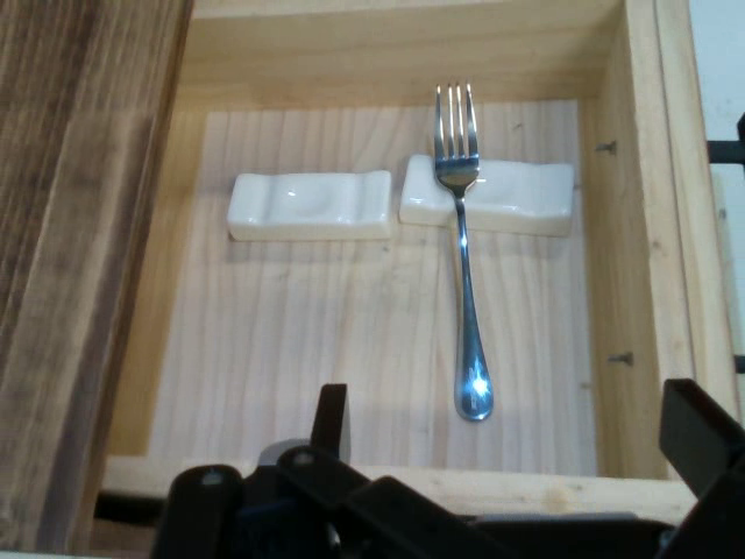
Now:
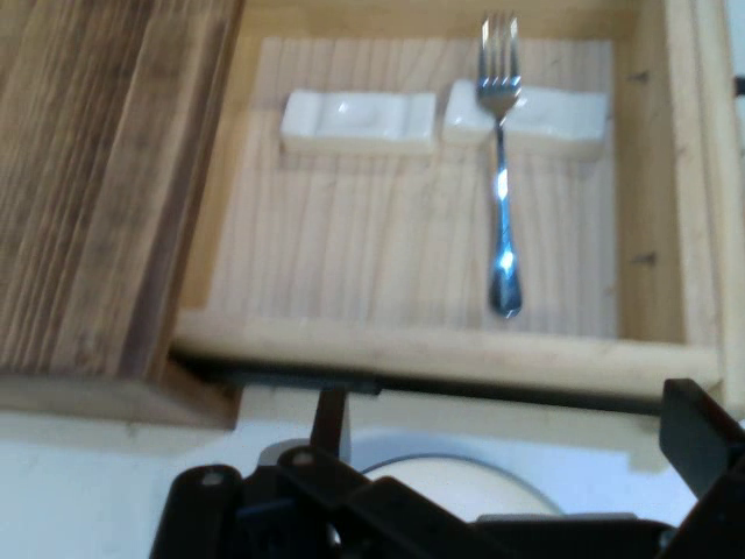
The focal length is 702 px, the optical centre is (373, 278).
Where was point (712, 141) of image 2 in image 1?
[687, 234]
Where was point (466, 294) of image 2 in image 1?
[433, 393]
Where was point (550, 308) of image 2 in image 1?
[524, 406]
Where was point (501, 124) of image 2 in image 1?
[461, 203]
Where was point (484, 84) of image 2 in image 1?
[442, 162]
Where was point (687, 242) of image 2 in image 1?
[665, 353]
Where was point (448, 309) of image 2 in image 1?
[415, 412]
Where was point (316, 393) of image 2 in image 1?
hidden
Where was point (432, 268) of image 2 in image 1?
[396, 365]
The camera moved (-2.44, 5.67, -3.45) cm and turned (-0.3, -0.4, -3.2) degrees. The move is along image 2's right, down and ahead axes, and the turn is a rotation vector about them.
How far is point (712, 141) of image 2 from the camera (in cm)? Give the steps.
In image 1: (687, 234)
Lens distortion: small
With the camera's turn undone = (687, 234) rotated by (0.3, 0.4, 3.2) degrees = (695, 248)
Disparity in y = 248 - 141 = 107 px
Pixels from centre = 248 - 278 = -30 px
Depth = (focal length * move down - pixels from centre * move ahead) / disparity = (702 * 5.67 - (-30) * (-3.45)) / 107 = (3980.34 - 103.5) / 107 = 3876.84 / 107 = 36.2 cm
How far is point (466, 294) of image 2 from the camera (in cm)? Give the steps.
In image 1: (433, 393)
Lens distortion: small
With the camera's turn undone = (433, 393) rotated by (0.3, 0.4, 3.2) degrees = (431, 393)
Disparity in y = 393 - 294 = 99 px
Pixels from centre = 393 - 278 = 115 px
Depth = (focal length * move down - pixels from centre * move ahead) / disparity = (702 * 5.67 - 115 * (-3.45)) / 99 = (3980.34 - (-396.75)) / 99 = 4377.09 / 99 = 44.2 cm
